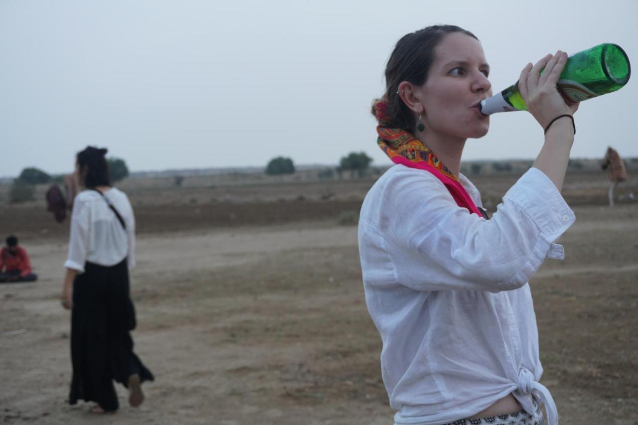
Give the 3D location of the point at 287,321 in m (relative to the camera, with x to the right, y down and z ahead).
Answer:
(-0.41, 1.44, 9.09)

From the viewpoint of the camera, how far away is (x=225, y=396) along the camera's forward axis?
20.6 feet

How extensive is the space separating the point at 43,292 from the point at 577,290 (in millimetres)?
9052

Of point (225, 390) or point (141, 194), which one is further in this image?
point (141, 194)

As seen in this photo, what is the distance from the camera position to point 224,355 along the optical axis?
7590mm

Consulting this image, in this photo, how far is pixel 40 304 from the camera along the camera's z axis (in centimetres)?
1127

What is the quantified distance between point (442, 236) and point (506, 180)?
60.6m

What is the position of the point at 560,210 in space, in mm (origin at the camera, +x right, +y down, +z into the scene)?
(567, -5, 1610)

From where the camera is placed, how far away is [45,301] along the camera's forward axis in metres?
11.5

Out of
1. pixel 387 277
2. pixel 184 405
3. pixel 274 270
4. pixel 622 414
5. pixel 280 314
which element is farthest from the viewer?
pixel 274 270

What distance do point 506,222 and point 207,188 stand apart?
7125 cm

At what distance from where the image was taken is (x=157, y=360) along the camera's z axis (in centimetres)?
759

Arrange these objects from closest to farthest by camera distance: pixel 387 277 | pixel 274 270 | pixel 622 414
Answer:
1. pixel 387 277
2. pixel 622 414
3. pixel 274 270

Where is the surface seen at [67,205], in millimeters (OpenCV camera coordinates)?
(-2333, -65, 6379)

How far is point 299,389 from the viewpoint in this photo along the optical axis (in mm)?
6312

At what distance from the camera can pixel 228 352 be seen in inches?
305

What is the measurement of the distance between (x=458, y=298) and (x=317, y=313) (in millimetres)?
7773

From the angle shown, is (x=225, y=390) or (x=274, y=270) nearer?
(x=225, y=390)

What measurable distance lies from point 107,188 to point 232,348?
271cm

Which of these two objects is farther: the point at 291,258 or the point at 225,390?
the point at 291,258

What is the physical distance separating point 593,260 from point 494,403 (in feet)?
37.9

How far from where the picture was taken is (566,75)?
68.1 inches

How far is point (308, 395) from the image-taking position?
20.2ft
